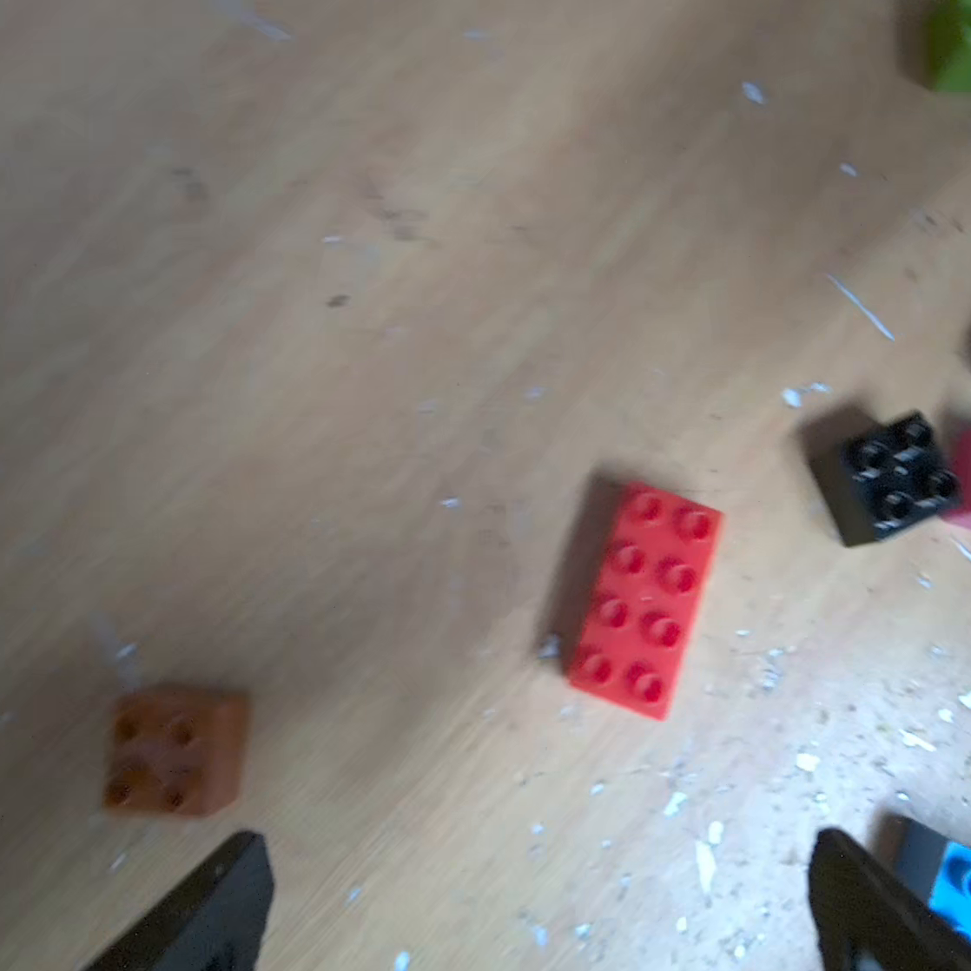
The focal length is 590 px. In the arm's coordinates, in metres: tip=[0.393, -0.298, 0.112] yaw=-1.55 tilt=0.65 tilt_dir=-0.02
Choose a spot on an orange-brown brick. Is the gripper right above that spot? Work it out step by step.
Orange-brown brick: pixel (178, 729)
Where the gripper would land: (516, 750)
Error right in the picture ≈ -0.098 m
Error up in the picture ≈ 0.010 m
Picture right, in the arm's axes = (cos(yaw), sin(yaw)) = (cos(-1.55), sin(-1.55)) = (0.021, -1.000)
Picture up, in the arm's axes = (-sin(yaw), cos(yaw)) = (1.000, 0.021)
Move = error right × picture right + error up × picture up = -0.098 × (0.021, -1.000) + 0.010 × (1.000, 0.021) = (0.008, 0.098) m
Target = tip + move = (0.393, -0.298) + (0.008, 0.098) = (0.401, -0.200) m
Distance to move = √(0.008² + 0.098²) = 0.098 m
Lined up (within 0.02 m)? 0.098 ≥ 0.02, so no
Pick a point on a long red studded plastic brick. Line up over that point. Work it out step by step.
Long red studded plastic brick: pixel (664, 537)
Where the gripper would land: (516, 750)
Error right in the picture ≈ 0.046 m
Error up in the picture ≈ 0.062 m
Picture right, in the arm's axes = (cos(yaw), sin(yaw)) = (cos(-1.55), sin(-1.55)) = (0.021, -1.000)
Picture up, in the arm's axes = (-sin(yaw), cos(yaw)) = (1.000, 0.021)
Move = error right × picture right + error up × picture up = 0.046 × (0.021, -1.000) + 0.062 × (1.000, 0.021) = (0.063, -0.045) m
Target = tip + move = (0.393, -0.298) + (0.063, -0.045) = (0.456, -0.343) m
Distance to move = √(0.063² + (-0.045)²) = 0.077 m
Already lined up (within 0.02 m)? 0.077 ≥ 0.02, so no
